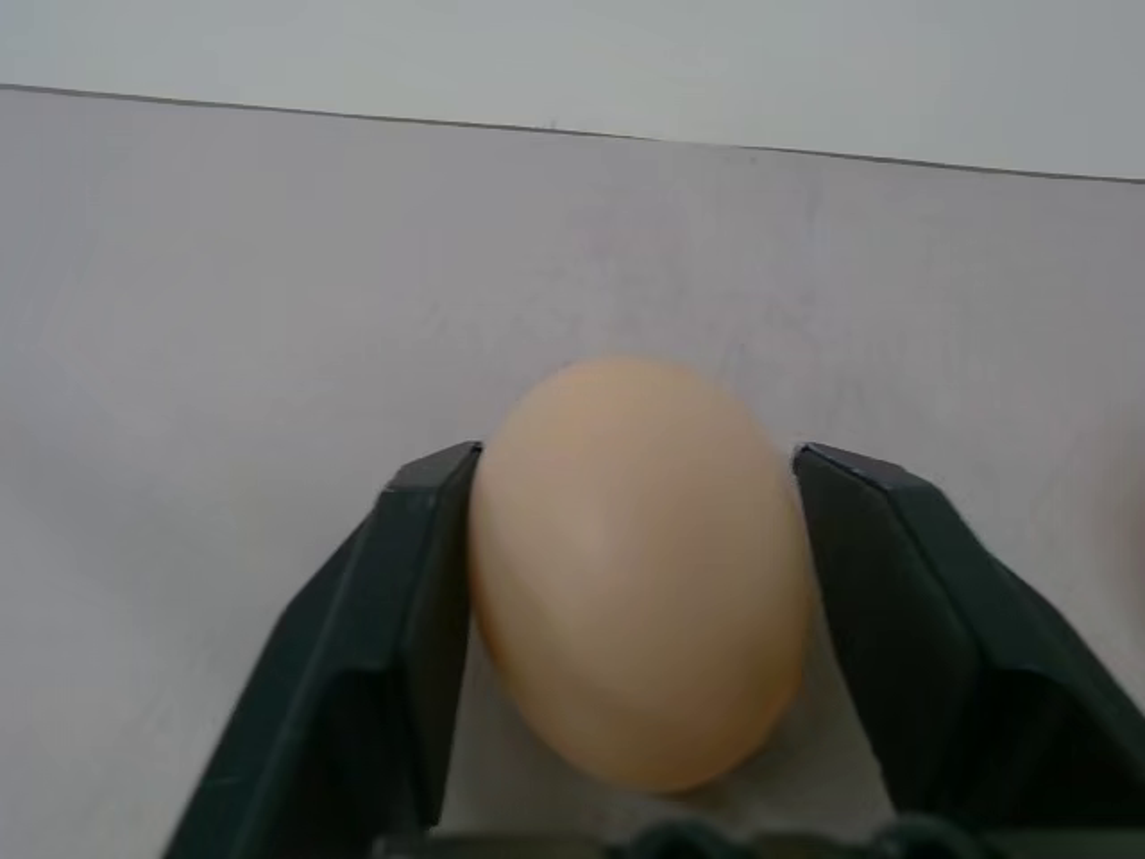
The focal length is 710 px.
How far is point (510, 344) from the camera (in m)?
0.121
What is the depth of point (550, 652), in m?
0.074
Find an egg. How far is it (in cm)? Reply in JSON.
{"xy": [641, 559], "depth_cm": 7.3}
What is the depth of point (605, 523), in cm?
7.4
